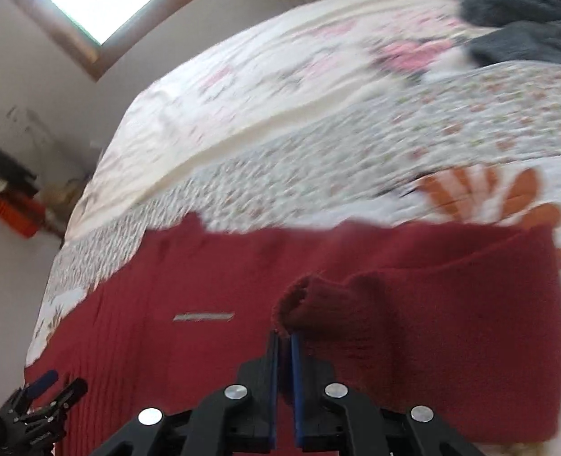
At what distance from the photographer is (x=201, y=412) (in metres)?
0.060

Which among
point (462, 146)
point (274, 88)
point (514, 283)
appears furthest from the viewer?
point (274, 88)

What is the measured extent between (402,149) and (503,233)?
138 mm

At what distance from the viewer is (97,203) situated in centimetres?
71.6

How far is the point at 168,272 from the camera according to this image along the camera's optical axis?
0.340 m

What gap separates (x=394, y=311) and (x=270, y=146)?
12.54 inches

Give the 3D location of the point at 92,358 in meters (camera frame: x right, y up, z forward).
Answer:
(-0.298, -0.191, 0.322)

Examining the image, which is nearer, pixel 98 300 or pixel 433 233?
pixel 433 233

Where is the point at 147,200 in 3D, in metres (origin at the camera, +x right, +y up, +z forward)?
(-0.272, 0.064, 0.523)

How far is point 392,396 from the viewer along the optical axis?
0.134 meters

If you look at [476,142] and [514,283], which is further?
[476,142]

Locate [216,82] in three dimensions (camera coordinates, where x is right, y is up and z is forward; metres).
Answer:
(-0.188, 0.440, 0.729)

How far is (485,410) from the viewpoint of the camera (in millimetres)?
106

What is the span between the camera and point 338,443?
0.057m

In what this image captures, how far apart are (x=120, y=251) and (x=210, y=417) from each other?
20.24 inches

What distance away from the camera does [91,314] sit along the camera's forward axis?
38.9 centimetres

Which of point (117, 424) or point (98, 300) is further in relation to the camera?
point (98, 300)

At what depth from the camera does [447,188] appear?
0.207m

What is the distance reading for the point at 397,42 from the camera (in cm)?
39.8

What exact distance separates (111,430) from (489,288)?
424 mm

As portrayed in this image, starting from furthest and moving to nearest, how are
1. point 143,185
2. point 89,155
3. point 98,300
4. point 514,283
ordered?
point 89,155 → point 143,185 → point 98,300 → point 514,283

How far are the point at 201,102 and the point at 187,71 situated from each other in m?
0.419

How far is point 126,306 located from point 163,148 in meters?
0.462
